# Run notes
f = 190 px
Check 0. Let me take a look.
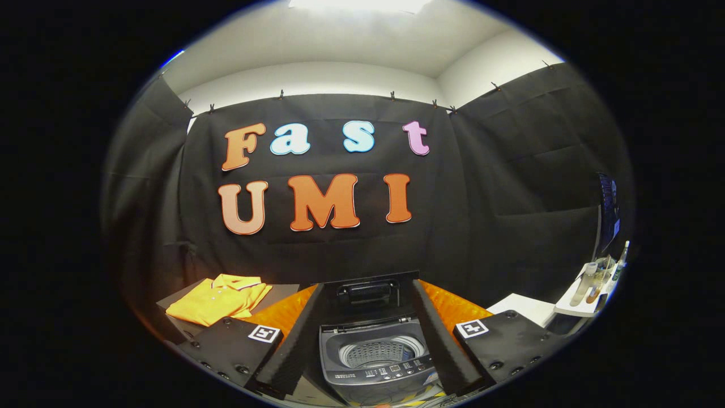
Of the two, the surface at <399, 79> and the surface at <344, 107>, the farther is the surface at <399, 79>.
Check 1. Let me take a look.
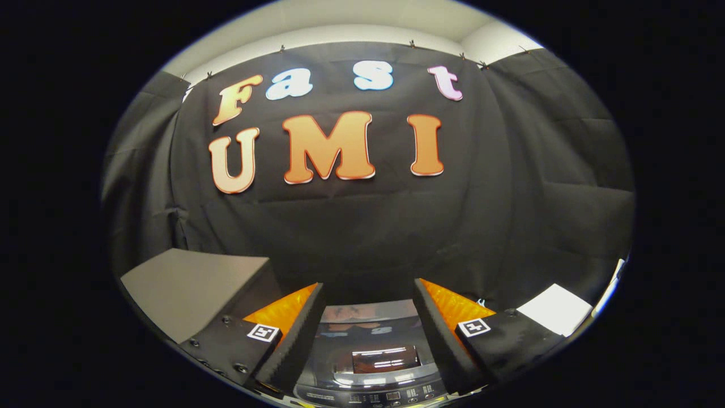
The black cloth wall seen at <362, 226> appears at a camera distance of 78.0 centimeters.
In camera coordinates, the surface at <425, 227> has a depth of 80.3 centimeters.
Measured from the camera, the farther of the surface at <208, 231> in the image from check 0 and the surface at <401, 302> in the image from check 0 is the surface at <208, 231> in the image from check 0.
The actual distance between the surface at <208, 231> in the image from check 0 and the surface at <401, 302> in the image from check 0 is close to 114.9 centimeters.
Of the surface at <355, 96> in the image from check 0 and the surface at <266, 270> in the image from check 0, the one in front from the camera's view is the surface at <266, 270> in the image from check 0.
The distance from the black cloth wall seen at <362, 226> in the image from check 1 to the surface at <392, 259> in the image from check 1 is 22.4 centimeters.
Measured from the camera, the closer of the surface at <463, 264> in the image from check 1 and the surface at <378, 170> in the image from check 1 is the surface at <378, 170> in the image from check 1.
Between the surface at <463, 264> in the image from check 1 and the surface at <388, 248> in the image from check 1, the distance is 47.1 centimeters.
